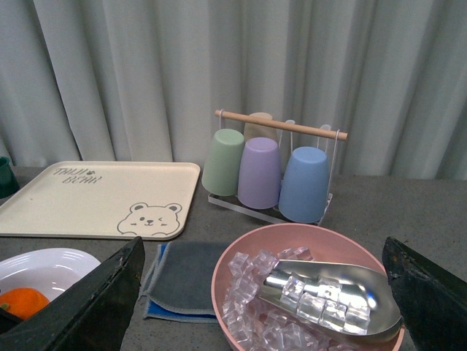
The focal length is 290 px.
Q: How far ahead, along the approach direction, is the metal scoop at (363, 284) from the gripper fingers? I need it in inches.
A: 5.3
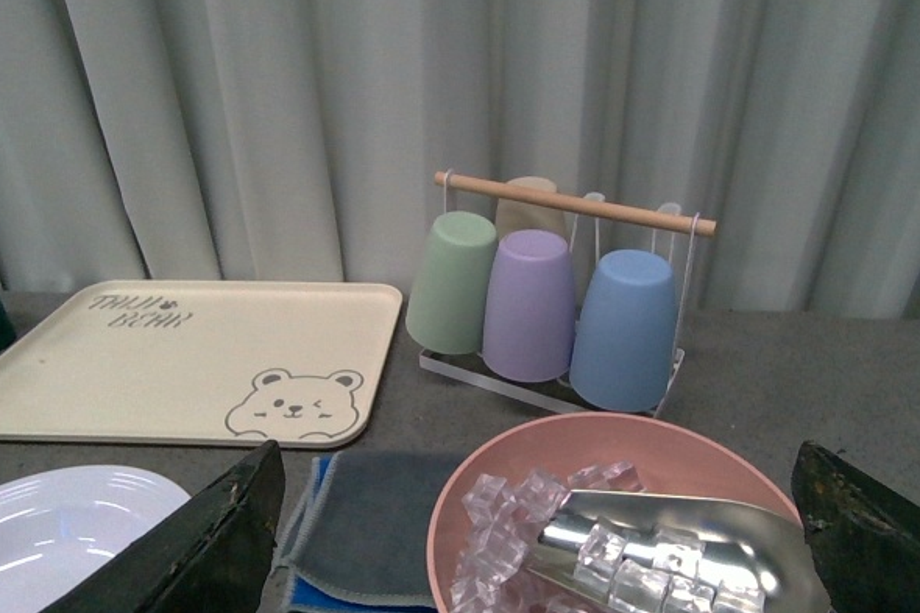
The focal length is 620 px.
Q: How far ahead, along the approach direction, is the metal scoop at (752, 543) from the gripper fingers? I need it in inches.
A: 5.3
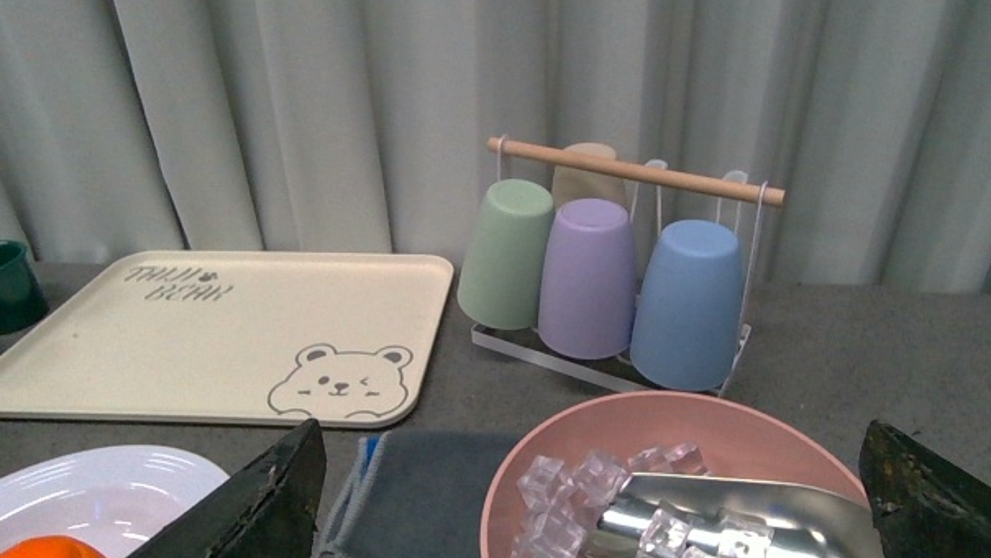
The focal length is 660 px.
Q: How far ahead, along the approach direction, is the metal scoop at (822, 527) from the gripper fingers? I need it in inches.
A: 5.4
